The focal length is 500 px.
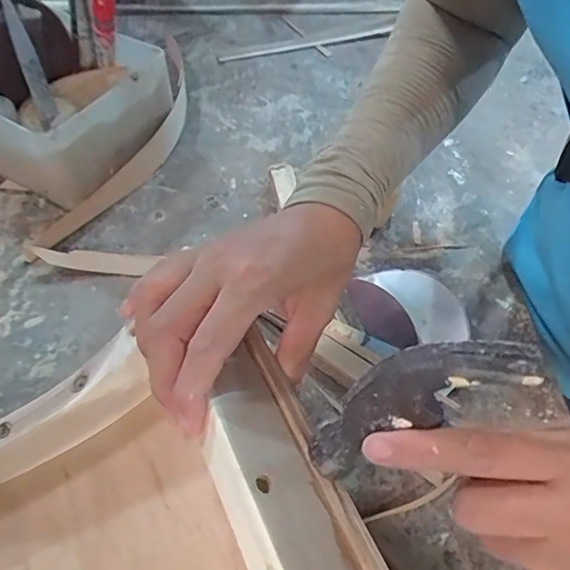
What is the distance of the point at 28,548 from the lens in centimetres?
29.3

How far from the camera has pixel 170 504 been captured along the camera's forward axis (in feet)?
0.929

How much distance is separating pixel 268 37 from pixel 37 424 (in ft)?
1.859

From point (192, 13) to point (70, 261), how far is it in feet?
1.457

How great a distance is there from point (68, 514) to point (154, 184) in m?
0.305

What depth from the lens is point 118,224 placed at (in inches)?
18.12

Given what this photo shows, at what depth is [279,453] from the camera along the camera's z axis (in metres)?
0.227

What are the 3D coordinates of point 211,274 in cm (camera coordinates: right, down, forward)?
(-3.6, -0.5, 24.6)

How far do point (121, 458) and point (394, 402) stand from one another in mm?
189

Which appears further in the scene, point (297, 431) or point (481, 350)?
point (297, 431)

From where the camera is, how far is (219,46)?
2.122ft

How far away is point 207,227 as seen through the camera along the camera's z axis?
0.458m

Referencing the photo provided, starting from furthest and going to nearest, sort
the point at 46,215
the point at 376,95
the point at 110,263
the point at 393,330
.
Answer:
the point at 46,215, the point at 110,263, the point at 393,330, the point at 376,95

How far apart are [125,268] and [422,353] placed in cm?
30.4

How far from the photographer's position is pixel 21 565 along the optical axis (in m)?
0.287

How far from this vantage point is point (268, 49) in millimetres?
641

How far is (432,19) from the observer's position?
1.165 ft

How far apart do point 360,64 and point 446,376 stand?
53.0 centimetres

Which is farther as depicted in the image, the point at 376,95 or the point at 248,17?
the point at 248,17

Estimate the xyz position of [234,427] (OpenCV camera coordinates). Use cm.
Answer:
(-2.3, 6.5, 22.4)

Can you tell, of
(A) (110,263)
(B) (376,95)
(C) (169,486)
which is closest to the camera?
(C) (169,486)

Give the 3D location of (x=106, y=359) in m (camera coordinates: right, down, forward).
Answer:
(-0.100, 0.042, 0.282)

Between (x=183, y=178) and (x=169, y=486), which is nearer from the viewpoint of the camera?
(x=169, y=486)
